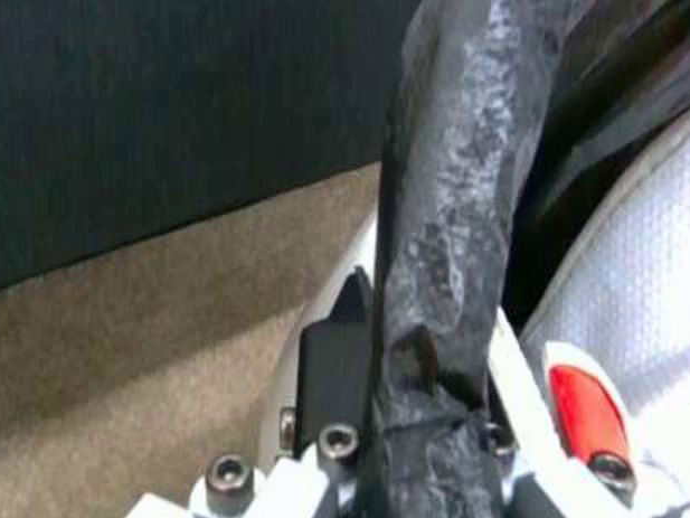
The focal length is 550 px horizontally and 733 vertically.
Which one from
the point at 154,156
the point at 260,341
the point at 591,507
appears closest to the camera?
the point at 591,507

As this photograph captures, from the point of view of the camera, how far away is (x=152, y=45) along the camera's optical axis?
8.40 inches

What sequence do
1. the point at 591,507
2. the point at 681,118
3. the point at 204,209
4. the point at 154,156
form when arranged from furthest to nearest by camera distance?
the point at 204,209
the point at 154,156
the point at 681,118
the point at 591,507

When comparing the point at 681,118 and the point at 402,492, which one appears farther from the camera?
the point at 681,118

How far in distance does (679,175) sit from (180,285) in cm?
40.9

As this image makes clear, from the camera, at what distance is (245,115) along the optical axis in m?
0.27

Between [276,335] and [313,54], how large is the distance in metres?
0.28

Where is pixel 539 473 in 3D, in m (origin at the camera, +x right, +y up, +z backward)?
(0.030, -0.025, -0.084)

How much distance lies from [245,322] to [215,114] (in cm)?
27.3

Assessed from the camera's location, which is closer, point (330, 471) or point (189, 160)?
point (330, 471)

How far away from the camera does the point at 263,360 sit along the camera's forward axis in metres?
0.50

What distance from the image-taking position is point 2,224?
0.740 feet

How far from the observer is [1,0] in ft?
0.57

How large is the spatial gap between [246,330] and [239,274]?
4.5cm

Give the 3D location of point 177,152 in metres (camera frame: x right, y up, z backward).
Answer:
(-0.078, 0.037, -0.255)

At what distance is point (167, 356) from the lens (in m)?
0.47

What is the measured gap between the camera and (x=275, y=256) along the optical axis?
545 mm

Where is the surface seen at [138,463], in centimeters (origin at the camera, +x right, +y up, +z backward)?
(-16.6, -12.3, -42.5)

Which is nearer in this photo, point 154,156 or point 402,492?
point 402,492

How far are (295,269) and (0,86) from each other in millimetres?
369

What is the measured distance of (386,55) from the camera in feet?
1.00

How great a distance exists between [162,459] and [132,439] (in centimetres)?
2.7

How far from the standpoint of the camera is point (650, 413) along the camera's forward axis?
19.6cm
